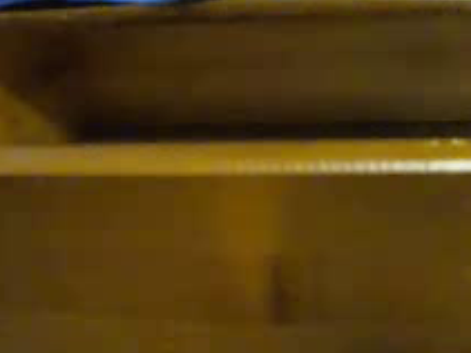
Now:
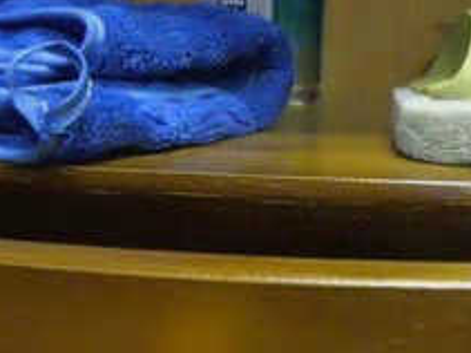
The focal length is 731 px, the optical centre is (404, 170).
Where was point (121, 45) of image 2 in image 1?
out of view
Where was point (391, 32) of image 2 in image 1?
out of view
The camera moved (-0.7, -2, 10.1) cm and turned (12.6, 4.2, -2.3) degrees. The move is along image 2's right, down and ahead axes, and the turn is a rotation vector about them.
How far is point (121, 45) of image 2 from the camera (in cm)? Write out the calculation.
Same point in image 1: out of view, so can't triangulate
Depth by eye ≈ 23.8 cm
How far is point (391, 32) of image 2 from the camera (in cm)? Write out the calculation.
Same point in image 1: out of view, so can't triangulate
Depth by eye ≈ 54.8 cm
